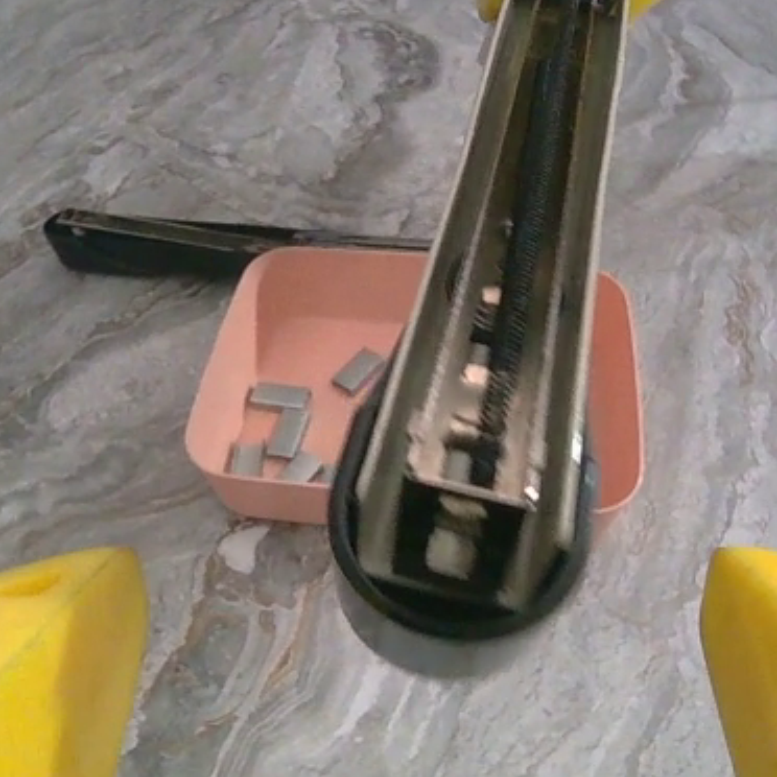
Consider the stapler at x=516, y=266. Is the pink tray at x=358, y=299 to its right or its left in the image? Left
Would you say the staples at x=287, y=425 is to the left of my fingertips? Yep
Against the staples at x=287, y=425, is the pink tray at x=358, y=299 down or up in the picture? Up
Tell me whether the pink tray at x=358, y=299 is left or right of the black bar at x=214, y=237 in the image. Right
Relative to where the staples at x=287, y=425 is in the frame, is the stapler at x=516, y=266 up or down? Up
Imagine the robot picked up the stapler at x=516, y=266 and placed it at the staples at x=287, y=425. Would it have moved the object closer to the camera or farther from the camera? Farther
